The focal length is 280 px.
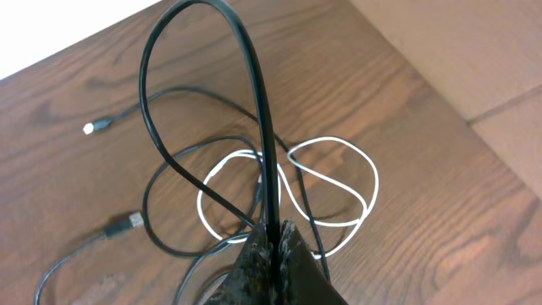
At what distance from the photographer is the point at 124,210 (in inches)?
12.74

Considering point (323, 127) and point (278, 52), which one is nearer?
point (323, 127)

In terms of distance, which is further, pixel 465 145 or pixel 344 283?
pixel 465 145

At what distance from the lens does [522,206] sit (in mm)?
352

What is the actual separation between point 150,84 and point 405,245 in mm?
388

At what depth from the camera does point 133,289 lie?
11.79 inches

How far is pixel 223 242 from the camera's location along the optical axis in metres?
0.319

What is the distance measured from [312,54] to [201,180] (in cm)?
24.1

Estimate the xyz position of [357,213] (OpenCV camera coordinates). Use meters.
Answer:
(0.110, 0.077, 0.338)

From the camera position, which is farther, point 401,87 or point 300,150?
point 401,87

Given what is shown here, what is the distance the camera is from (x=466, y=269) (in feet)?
1.067

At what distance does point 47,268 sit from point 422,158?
1.540ft

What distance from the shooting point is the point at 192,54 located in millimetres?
392

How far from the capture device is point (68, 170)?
333mm

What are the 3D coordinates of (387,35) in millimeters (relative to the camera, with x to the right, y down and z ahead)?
(181, -177, 416)

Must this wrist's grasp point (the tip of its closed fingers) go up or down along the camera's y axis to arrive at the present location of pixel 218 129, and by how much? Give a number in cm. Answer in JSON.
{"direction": "up", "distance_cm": 6.4}

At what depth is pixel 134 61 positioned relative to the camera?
38.4 centimetres

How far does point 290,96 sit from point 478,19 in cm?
22.8

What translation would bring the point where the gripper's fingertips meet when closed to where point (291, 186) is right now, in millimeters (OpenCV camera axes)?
(29, 9, 248)

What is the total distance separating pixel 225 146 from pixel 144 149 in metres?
0.102

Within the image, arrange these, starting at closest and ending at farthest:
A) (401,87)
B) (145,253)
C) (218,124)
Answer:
(145,253) → (218,124) → (401,87)

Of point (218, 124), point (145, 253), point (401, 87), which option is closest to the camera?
point (145, 253)

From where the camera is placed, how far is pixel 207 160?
34.7 cm

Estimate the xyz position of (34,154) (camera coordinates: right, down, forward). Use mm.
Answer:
(-290, 4, 336)

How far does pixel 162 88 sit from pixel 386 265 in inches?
14.31

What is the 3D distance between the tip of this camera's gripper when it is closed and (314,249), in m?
0.248

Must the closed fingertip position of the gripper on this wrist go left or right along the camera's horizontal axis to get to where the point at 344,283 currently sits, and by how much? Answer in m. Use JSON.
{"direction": "right", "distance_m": 0.087}
